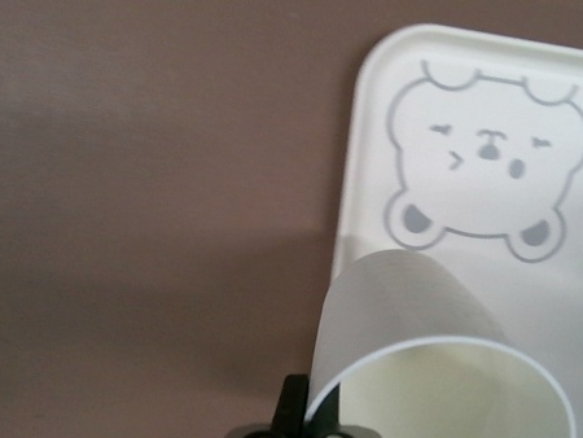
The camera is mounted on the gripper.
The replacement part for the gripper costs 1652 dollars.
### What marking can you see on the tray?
The tray has a grey line drawing of a cartoon bear's face, which appears upside down.

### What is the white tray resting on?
The white tray is resting on a plain brown surface.

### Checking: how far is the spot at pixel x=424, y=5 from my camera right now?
Estimated at 0.232m.

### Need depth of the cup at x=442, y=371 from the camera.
The camera is 0.198m from the cup at x=442, y=371.

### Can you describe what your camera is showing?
A pale cup is close to the camera at the black gripper, in front of a white tray with a cartoon bear drawing, on a brown surface.

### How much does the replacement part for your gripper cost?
The replacement part costs 1652 dollars.

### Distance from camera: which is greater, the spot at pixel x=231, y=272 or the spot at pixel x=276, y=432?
The more distant is the spot at pixel x=231, y=272.

